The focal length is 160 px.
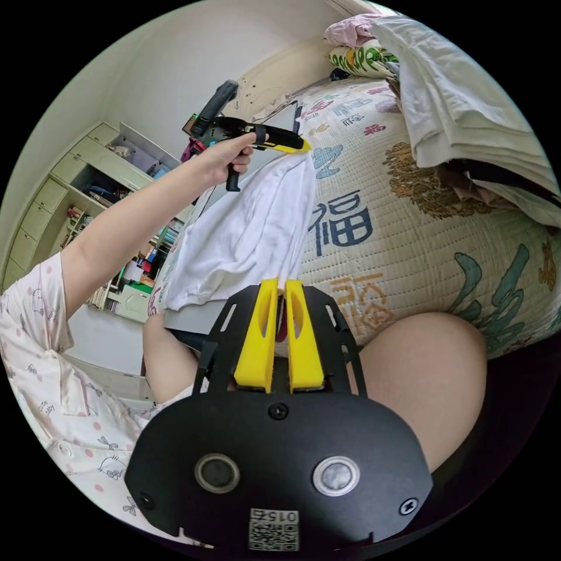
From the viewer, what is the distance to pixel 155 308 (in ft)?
2.11

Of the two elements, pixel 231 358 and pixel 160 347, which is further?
pixel 160 347

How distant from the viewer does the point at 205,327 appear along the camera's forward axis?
276 mm

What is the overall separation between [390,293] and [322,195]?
185 mm

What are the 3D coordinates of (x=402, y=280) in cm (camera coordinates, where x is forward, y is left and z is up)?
(13.9, -12.1, 0.4)

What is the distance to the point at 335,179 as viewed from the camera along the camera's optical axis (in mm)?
236

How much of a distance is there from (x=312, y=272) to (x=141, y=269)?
313.8 centimetres

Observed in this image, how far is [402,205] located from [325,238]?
10.7cm

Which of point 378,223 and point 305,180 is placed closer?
point 378,223

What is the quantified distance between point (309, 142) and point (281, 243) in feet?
1.12

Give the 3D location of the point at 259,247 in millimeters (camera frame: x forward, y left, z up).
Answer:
(244, 33, 55)

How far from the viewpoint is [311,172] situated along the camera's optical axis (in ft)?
0.93

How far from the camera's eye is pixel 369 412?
0.135 feet

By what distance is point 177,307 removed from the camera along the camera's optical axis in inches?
15.22

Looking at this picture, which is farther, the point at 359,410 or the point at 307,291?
the point at 307,291

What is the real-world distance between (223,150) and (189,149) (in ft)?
8.27

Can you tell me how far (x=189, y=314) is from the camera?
339 mm

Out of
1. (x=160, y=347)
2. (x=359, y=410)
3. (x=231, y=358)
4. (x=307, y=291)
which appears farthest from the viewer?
(x=160, y=347)

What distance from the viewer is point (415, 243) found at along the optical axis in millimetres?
133

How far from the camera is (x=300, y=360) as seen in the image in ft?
0.22

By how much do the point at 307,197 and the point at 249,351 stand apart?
266mm

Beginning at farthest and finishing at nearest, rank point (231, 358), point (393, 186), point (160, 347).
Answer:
1. point (160, 347)
2. point (393, 186)
3. point (231, 358)

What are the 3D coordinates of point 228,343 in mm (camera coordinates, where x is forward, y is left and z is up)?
(72, 25, -28)
